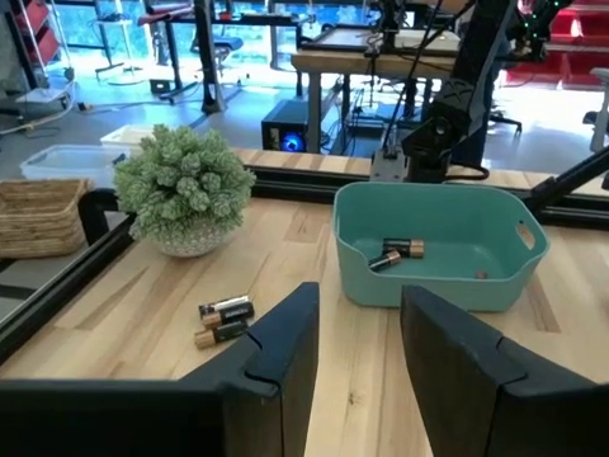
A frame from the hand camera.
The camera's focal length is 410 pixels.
Input: Estimate how far point (392, 185) lies from point (478, 102) in the physical scene. Measure in centimeters.
Output: 16.3 cm
Input: Please report the distance between the lens and point (478, 102). Measure in centimeters.
Output: 50.8 cm
Input: distance point (499, 359) and point (256, 267)
Measure in centimeters.
Output: 42.4 cm
Input: Can you tell how far point (132, 178) is from the camera in centimeters?
Output: 43.7 cm
Input: What's the depth of point (37, 165) in this frame in centimeters?
Output: 223.9 cm
